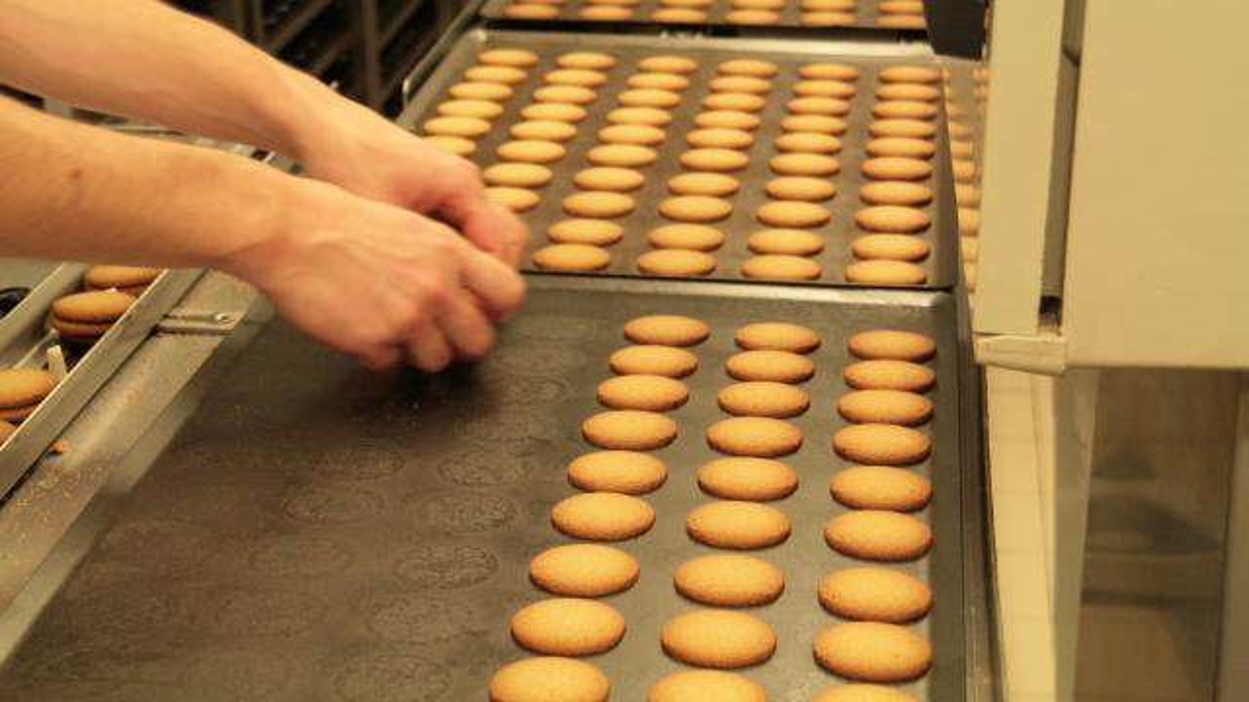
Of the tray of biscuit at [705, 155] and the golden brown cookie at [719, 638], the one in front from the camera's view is the golden brown cookie.
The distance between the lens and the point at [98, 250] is 1.33 m.
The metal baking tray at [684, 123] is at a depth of 2.01 m.
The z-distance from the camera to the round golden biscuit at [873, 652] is 1.28 m.
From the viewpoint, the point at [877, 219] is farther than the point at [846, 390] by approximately 0.24 m.
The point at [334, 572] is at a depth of 1.34 m.
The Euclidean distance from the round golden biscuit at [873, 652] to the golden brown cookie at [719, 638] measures 0.08 m.
